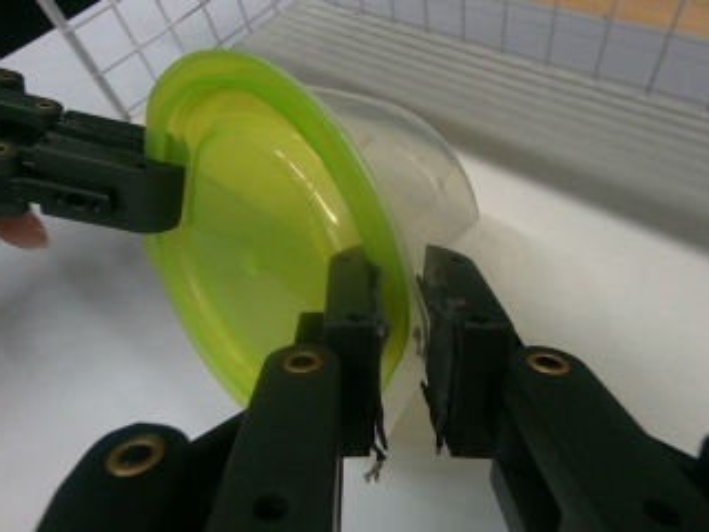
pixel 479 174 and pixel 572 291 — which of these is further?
pixel 479 174

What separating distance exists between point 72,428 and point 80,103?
24.8cm

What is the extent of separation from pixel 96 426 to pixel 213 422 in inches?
2.00

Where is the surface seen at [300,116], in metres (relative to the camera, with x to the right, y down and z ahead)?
(-0.011, -0.032, 0.102)

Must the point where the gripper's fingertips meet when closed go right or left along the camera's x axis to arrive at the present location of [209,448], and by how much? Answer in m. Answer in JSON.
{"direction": "left", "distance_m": 0.026}

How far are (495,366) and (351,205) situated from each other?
0.044 m

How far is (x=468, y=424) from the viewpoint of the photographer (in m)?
0.077

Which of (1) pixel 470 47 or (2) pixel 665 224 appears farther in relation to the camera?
(1) pixel 470 47

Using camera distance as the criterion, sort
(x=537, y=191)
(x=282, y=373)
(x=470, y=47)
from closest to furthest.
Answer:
(x=282, y=373) < (x=537, y=191) < (x=470, y=47)

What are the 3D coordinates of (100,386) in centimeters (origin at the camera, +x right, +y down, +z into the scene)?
(-10.8, 5.2, 20.4)

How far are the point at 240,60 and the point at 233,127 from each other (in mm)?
25

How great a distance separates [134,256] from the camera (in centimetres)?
24.5

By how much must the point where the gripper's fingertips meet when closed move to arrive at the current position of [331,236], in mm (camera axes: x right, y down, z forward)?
(-13, -14, 7)

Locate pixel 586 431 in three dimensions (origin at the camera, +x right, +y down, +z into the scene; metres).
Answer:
(0.027, 0.019, 0.055)

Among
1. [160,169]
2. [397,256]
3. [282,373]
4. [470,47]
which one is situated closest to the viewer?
[282,373]

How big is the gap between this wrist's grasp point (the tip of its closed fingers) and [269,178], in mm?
47

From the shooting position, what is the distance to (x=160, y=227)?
0.479ft

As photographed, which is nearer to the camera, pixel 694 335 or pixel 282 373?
pixel 282 373

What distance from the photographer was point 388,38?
0.290 m

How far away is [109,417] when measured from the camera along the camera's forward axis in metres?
0.195

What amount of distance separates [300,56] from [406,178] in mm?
197

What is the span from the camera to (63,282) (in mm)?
242

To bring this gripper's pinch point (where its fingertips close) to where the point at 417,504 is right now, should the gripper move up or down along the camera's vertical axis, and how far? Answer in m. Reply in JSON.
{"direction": "down", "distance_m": 0.072}

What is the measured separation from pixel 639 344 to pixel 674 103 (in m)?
0.128

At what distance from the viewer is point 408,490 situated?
16.0cm

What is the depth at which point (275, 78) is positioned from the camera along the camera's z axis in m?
0.105

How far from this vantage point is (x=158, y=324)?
217 mm
